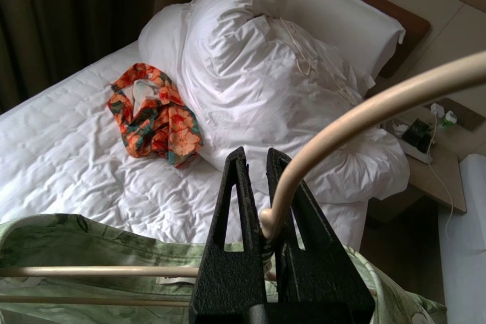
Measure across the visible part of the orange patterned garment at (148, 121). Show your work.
Physical size ~ 22.9 cm
Edges: (122, 139), (181, 99)
Apparent size = sqrt((181 - 122)**2 + (139 - 99)**2) = 71 px
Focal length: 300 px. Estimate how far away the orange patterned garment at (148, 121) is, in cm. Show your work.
Depth = focal length * physical size / apparent size = 300 * 22.9 / 71 = 96.8 cm
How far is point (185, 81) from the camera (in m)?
1.019
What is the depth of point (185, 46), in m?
1.031
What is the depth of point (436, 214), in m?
1.728
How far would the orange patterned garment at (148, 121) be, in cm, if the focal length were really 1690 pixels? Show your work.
Depth = focal length * physical size / apparent size = 1690 * 22.9 / 71 = 545.1 cm
